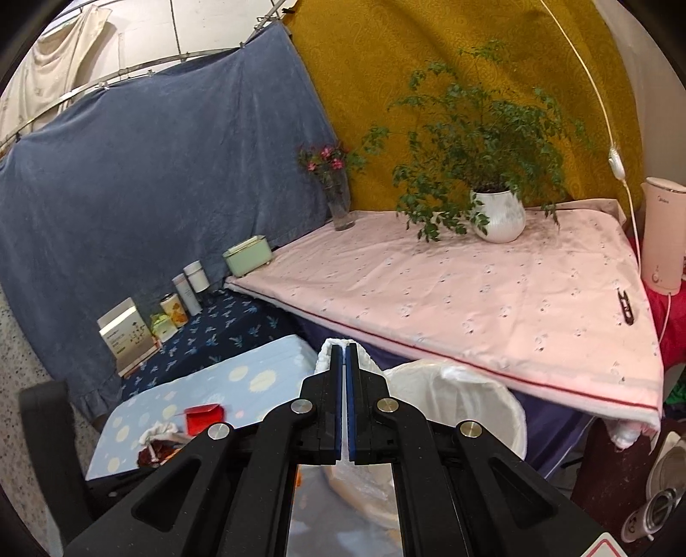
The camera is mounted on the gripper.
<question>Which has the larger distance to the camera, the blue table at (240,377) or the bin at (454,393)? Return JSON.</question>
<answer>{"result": "blue table"}</answer>
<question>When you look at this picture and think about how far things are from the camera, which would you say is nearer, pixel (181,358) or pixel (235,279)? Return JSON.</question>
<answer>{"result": "pixel (181,358)"}</answer>
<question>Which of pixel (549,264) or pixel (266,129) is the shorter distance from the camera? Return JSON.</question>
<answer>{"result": "pixel (549,264)"}</answer>
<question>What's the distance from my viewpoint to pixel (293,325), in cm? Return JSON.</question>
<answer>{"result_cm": 101.5}</answer>
